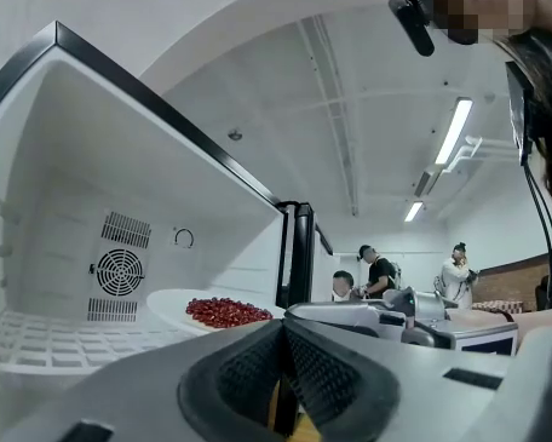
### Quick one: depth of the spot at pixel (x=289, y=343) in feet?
0.3 feet.

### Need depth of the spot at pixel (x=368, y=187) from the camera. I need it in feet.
I'd say 13.4 feet.

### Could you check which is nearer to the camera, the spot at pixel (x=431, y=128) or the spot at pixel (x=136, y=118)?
The spot at pixel (x=136, y=118), it seems.

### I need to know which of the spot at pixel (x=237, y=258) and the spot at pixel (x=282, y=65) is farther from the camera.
It would be the spot at pixel (x=282, y=65).

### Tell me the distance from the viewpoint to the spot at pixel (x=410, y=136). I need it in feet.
About 8.3 feet.

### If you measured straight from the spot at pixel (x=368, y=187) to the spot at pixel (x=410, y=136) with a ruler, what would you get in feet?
Approximately 5.5 feet.

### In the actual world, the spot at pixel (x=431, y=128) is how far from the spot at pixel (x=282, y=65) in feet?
Estimated: 8.1 feet.

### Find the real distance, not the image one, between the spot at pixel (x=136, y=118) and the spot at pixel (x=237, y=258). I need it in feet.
Close to 0.9 feet.

